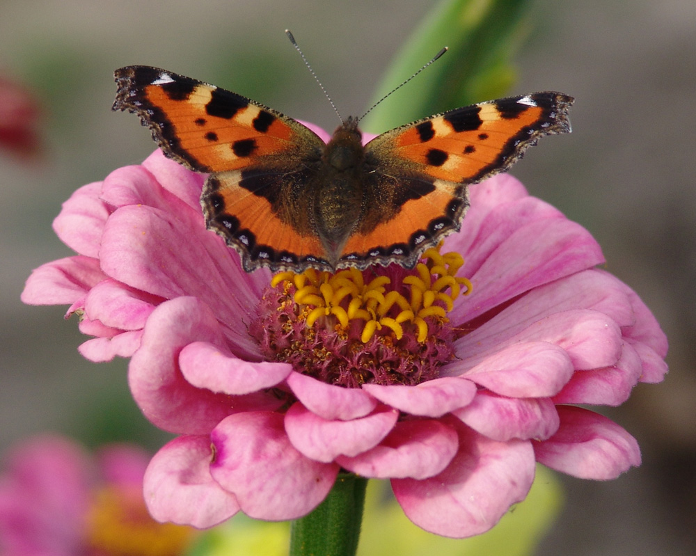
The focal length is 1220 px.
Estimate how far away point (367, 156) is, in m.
0.141
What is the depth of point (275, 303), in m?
0.137
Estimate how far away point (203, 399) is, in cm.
11.4
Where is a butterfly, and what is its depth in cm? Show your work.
Position in the image: (332, 177)
Edges: (113, 107), (568, 131)
Size in pixels = √((568 - 113)² + (131 - 107)²) = 456 px
True size ≈ 4.9 cm
Depth = focal length · true size / size in pixels = 1220 · 4.9 / 456 = 13.1 cm
